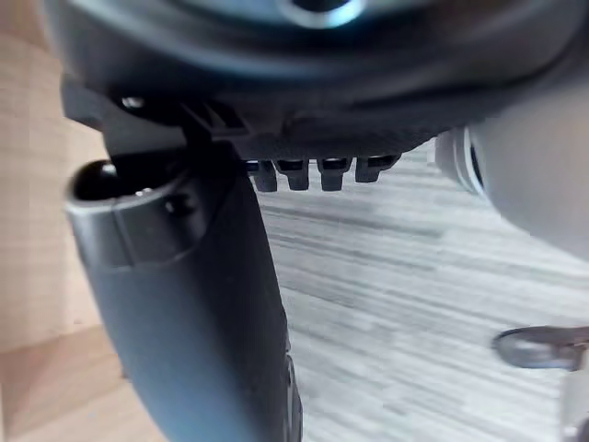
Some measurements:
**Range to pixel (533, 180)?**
About 0.123 m.

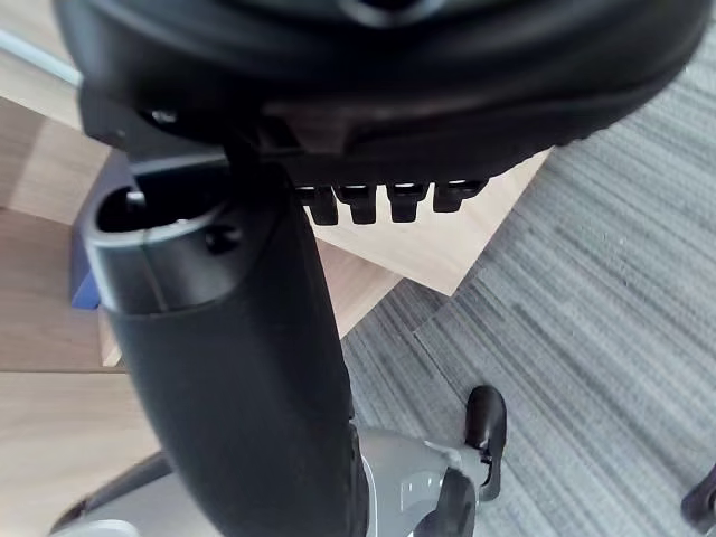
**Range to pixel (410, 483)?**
About 0.265 m.

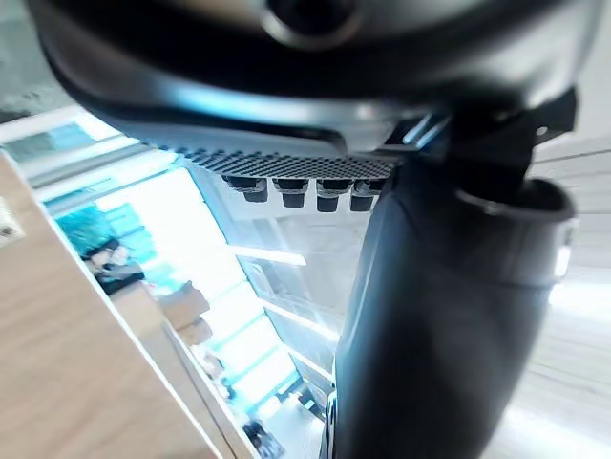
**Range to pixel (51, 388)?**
About 0.193 m.

